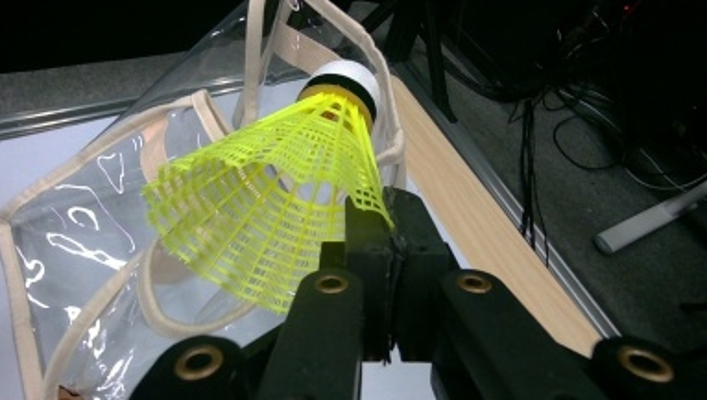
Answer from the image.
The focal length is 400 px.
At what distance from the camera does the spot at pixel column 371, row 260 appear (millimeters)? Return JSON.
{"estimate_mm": 77}

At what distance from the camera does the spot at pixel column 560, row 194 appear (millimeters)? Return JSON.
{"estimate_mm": 1369}

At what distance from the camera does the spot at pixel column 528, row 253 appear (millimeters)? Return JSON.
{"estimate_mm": 457}

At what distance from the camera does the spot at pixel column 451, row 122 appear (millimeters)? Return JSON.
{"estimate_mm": 1446}

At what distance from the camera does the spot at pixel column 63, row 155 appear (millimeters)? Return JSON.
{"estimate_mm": 382}

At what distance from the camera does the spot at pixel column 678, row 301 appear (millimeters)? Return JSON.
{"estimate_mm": 1230}

